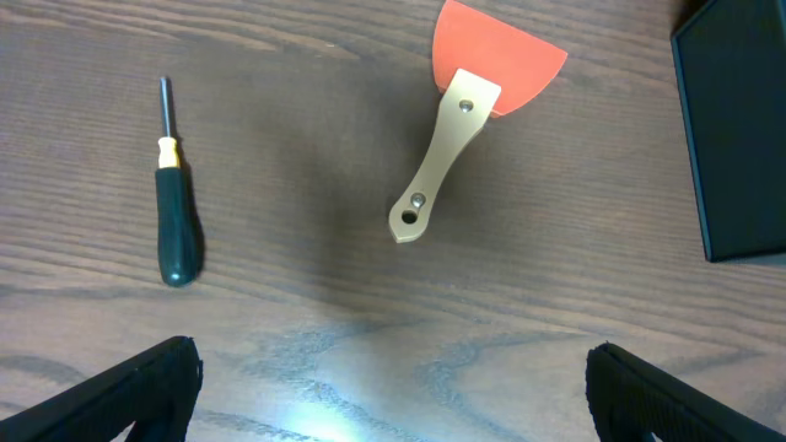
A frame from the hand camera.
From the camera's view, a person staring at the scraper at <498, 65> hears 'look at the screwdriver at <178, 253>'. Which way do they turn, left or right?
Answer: left
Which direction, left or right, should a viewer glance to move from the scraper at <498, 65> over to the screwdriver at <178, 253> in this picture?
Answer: left
